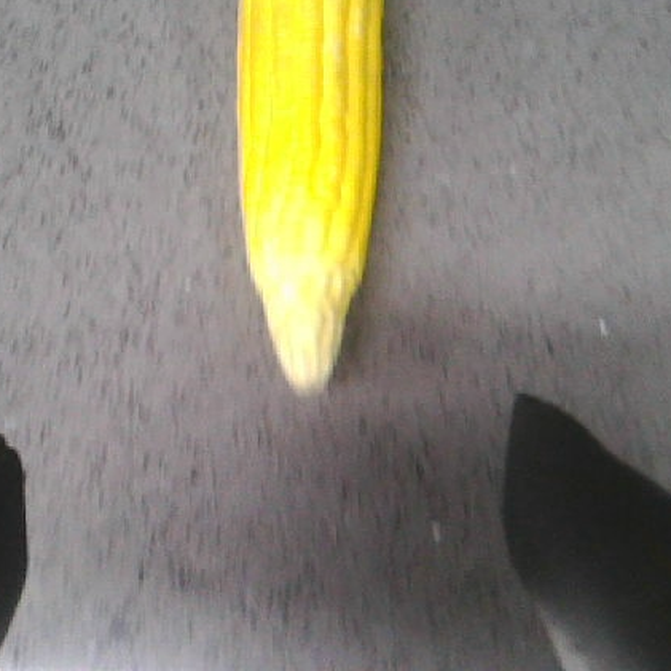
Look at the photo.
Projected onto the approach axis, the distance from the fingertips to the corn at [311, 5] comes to 169 mm.
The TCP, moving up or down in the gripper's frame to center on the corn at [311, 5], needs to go 62 mm up.
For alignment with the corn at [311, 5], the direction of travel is right.
